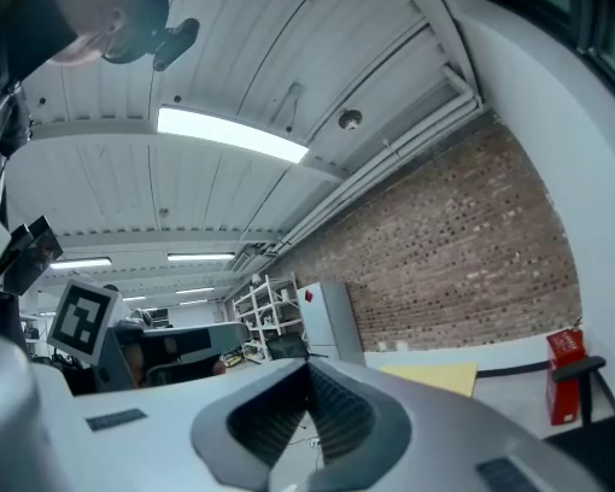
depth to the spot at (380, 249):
2.21 m
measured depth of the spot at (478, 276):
1.33 m
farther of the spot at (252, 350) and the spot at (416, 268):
the spot at (252, 350)
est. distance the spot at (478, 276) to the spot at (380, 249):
1.15 m
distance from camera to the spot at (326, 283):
2.31 m
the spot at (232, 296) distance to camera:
4.75 m
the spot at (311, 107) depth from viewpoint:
1.46 m
